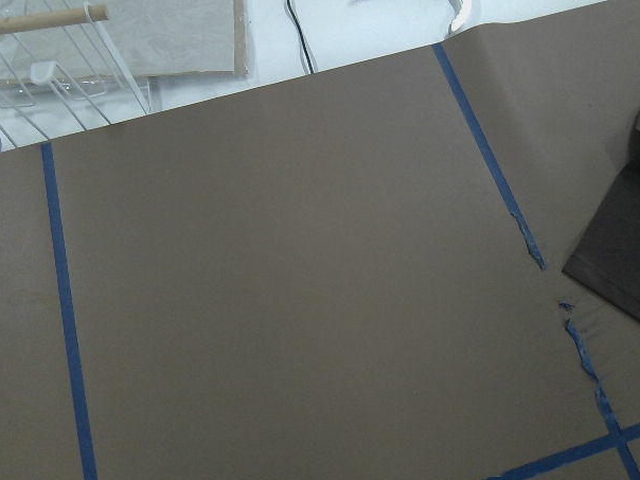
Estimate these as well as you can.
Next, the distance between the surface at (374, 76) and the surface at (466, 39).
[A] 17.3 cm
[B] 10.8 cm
B
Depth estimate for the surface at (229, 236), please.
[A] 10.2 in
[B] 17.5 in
B
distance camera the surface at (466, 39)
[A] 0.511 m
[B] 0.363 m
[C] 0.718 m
A
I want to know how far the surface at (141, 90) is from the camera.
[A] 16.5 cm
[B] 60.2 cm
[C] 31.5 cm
B
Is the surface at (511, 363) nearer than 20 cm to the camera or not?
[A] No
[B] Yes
A
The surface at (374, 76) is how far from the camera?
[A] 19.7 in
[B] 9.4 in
A
